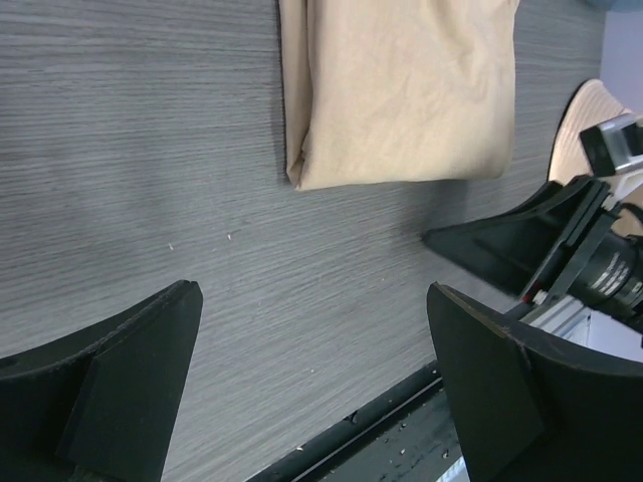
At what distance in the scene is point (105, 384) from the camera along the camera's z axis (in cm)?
8.3

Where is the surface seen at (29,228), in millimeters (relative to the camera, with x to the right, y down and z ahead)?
(-130, -7, 173)

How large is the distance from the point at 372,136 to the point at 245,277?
12.0 cm

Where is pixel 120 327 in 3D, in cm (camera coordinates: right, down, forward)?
(-4.9, 2.1, 9.5)

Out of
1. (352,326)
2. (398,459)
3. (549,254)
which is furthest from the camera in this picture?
(398,459)

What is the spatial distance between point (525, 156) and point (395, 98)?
0.272m

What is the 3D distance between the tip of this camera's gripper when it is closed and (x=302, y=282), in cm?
12.7

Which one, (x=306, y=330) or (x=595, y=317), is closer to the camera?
(x=306, y=330)

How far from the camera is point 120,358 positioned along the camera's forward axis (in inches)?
3.48

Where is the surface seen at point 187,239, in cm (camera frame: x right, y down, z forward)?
(-7.5, -0.2, 21.9)

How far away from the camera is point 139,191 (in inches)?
7.86

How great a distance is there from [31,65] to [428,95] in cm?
22.5

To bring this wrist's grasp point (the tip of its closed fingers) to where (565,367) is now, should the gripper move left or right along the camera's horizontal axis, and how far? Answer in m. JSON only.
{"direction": "right", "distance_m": 0.046}

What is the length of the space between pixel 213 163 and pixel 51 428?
0.572ft

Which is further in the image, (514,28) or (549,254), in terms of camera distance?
(514,28)

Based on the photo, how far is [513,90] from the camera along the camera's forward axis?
0.342 m

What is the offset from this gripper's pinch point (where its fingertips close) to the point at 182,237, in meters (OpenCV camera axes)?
(-0.074, -0.021, 0.068)

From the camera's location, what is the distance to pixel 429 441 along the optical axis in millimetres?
408

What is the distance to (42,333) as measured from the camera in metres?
0.182

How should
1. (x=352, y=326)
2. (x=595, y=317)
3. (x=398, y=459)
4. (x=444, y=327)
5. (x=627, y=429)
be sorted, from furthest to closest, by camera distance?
(x=595, y=317), (x=398, y=459), (x=352, y=326), (x=444, y=327), (x=627, y=429)

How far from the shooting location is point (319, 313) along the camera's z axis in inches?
11.40

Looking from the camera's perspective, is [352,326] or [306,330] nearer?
[306,330]

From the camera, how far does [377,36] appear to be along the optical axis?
0.797 feet

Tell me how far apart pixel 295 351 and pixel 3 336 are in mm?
167

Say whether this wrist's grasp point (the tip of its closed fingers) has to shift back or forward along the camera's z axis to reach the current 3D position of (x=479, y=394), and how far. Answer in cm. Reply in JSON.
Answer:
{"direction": "back", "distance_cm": 4.8}

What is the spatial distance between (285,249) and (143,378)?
0.166m

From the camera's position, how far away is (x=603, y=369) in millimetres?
66
